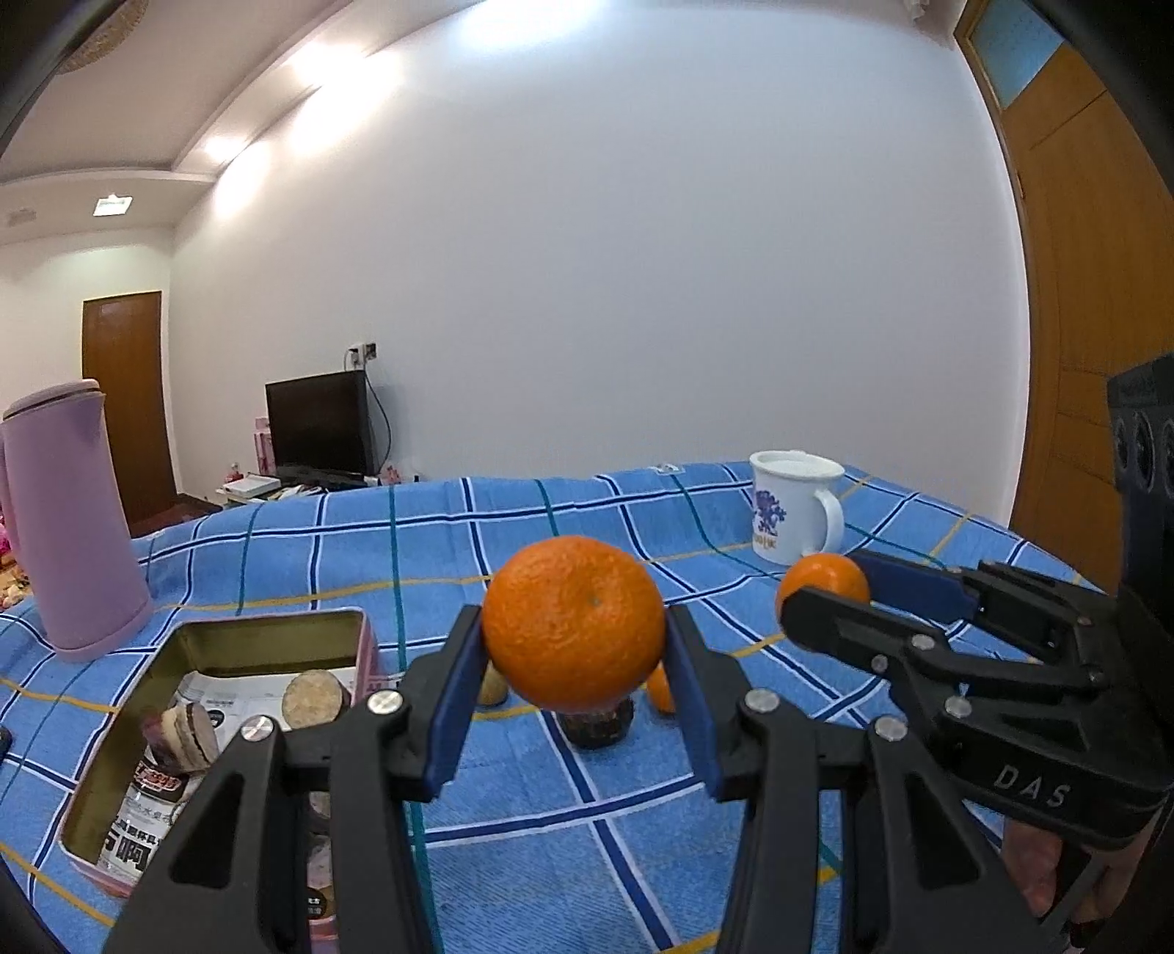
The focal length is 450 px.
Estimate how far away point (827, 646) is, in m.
0.112
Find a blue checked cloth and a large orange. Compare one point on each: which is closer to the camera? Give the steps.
Blue checked cloth: at (556, 849), depth ≈ 14.4 cm
Large orange: at (572, 617), depth ≈ 9.7 cm
Compare the depths: 9.7 < 14.4
Closer: large orange
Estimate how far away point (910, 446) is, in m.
1.061
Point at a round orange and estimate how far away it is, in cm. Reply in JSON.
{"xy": [825, 571], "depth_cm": 13.0}
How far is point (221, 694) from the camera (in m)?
0.204
